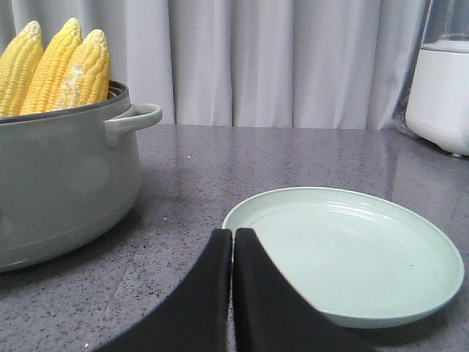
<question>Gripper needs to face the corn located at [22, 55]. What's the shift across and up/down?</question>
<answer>Just 23.2 cm to the left and 3.8 cm up.</answer>
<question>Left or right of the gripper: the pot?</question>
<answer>Easy: left.</answer>
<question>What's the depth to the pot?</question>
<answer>29.0 cm from the camera.</answer>
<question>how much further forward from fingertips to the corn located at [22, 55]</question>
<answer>About 32.8 cm, forward only.</answer>
